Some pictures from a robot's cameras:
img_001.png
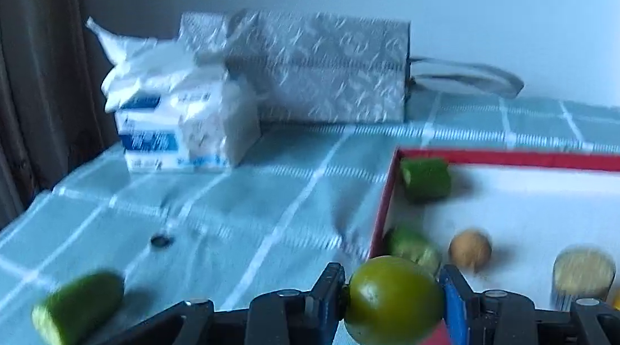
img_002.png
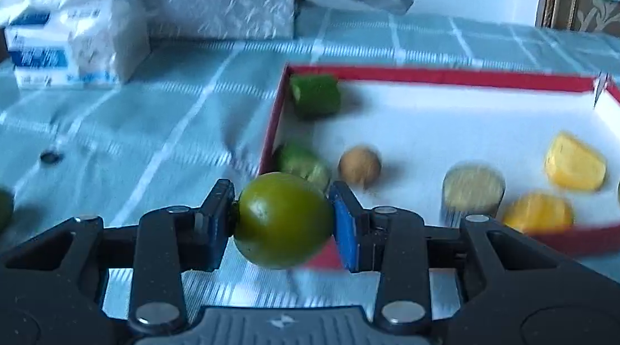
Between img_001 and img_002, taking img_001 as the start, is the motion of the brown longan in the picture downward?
no

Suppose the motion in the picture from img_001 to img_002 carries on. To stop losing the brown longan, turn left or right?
left

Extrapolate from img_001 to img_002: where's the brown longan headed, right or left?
left

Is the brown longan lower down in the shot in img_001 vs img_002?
yes

